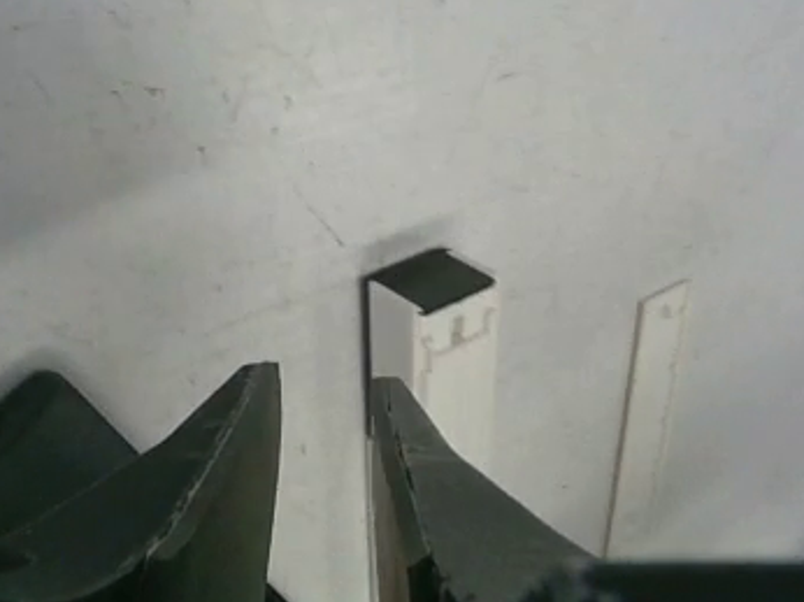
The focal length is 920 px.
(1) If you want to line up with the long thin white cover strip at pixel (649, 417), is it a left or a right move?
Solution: It's right for the long thin white cover strip at pixel (649, 417).
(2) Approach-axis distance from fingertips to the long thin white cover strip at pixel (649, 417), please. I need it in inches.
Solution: The long thin white cover strip at pixel (649, 417) is 4.2 in ahead.
